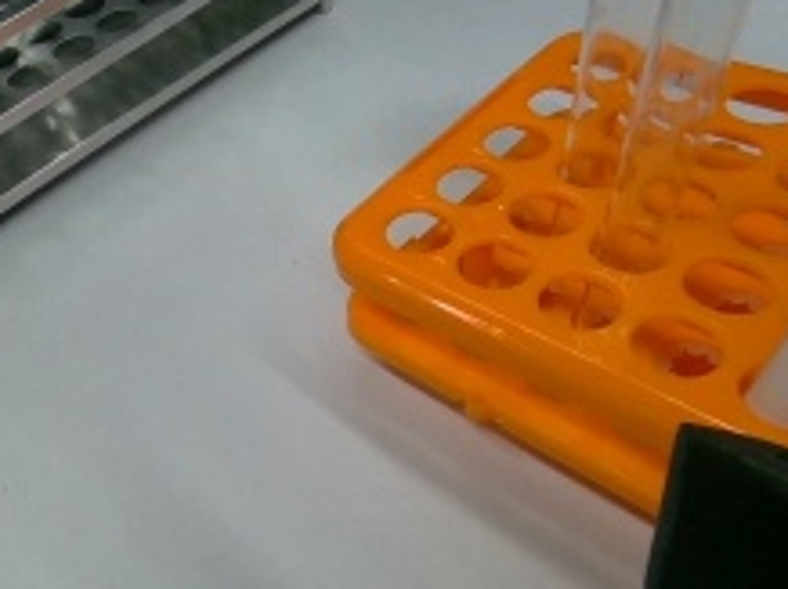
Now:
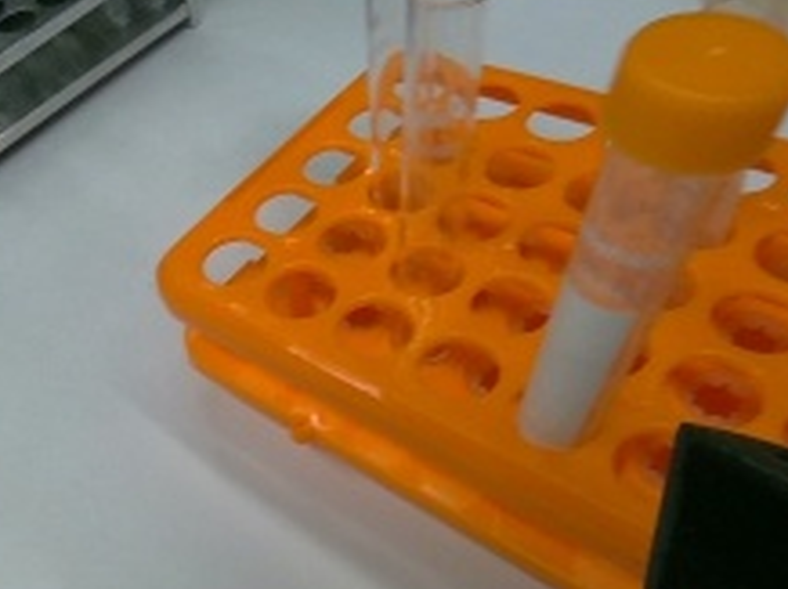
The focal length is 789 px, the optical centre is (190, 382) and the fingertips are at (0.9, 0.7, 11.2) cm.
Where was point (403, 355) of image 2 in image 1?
[609, 331]
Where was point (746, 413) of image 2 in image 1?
out of view
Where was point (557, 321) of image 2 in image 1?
out of view
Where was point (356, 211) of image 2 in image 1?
[545, 186]
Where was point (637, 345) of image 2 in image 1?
out of view
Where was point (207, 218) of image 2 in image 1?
[386, 187]
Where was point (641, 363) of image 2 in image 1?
out of view
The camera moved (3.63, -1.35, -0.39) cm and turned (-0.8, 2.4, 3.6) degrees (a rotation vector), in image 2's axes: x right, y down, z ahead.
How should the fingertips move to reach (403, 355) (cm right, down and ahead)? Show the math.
Match in image 1: (609, 331)
Lens distortion: small
With the camera's turn undone = (609, 331) rotated by (0.8, -2.4, -3.6) degrees = (564, 296)
Disparity in x = 564 - 403 = 161 px
Pixels from centre = 564 - 190 = 374 px
Depth = (focal length · move right - pixels from centre · move ahead) / disparity = (789 · 3.63 - 374 · (-0.39)) / 161 = (2864.07 - (-145.86)) / 161 = 3009.93 / 161 = 18.7 cm
Right of the camera = (x - centre x) · depth / focal length = (403 - 190) · 18.7 / 789 = 5.0 cm
Down from the camera = (y - centre y) · depth / focal length = (355 - 382) · 18.7 / 789 = -0.6 cm
Offset = (right, down, depth) - fingertips = (5.0, -0.6, 18.7) - (0.9, 0.7, 11.2) = (4.1, -1.3, 7.5) cm
Between the fingers? no
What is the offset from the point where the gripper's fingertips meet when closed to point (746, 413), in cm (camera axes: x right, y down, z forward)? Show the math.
Match in image 1: out of view, so can't triangulate
Depth ≈ 15.8 cm
Right of the camera ≈ 11.3 cm
Down from the camera ≈ 0.6 cm
Offset = (right, down, depth) - fingertips = (11.3, 0.6, 15.8) - (0.9, 0.7, 11.2) = (10.4, -0.1, 4.6) cm
Between the fingers? no
